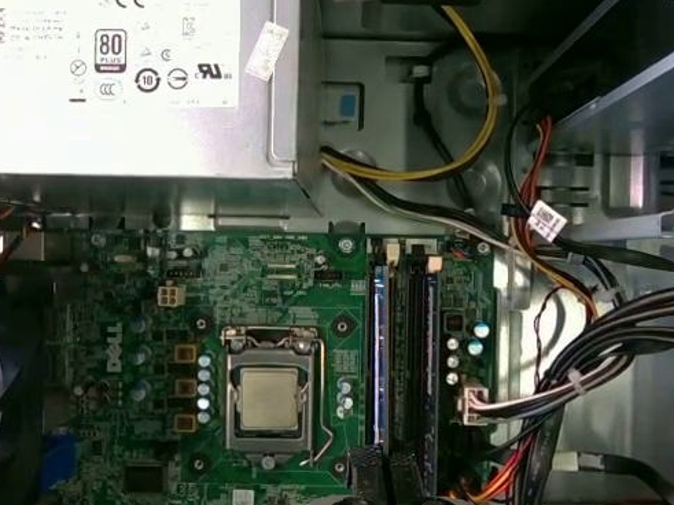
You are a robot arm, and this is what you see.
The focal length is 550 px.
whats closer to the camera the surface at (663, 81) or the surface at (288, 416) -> Should be the surface at (663, 81).
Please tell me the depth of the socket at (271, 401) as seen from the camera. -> 28.3 centimeters, roughly.
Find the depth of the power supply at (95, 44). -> Maybe 15.0 centimeters.
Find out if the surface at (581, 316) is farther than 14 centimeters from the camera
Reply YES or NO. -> YES
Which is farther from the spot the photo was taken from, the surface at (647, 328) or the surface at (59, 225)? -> the surface at (59, 225)
